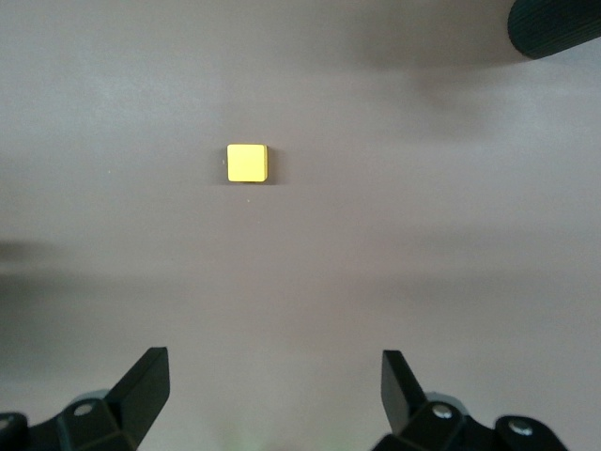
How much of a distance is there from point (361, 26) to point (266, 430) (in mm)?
670

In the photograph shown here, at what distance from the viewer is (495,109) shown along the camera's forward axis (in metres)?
0.527

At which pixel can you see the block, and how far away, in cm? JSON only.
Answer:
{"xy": [248, 163], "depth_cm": 49.6}

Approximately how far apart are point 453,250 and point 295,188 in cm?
26.6

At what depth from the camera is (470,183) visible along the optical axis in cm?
54.9

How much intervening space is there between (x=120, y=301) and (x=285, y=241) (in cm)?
28.6

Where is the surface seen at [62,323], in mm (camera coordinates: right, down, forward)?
(-397, 160, 595)

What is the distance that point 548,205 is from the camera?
1.825ft

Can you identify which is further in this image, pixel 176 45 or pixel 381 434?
pixel 381 434

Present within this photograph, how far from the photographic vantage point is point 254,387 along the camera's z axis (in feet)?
2.035

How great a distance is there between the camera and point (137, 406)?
0.400 ft

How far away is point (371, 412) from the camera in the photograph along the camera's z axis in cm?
63.1

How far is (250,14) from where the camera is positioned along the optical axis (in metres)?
0.500

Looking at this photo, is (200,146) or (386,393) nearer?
(386,393)

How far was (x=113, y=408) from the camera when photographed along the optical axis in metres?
0.113

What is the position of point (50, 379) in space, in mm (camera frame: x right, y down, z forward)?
(-432, 260, 616)

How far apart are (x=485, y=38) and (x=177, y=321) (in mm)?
634

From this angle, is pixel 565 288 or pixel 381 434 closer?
pixel 565 288
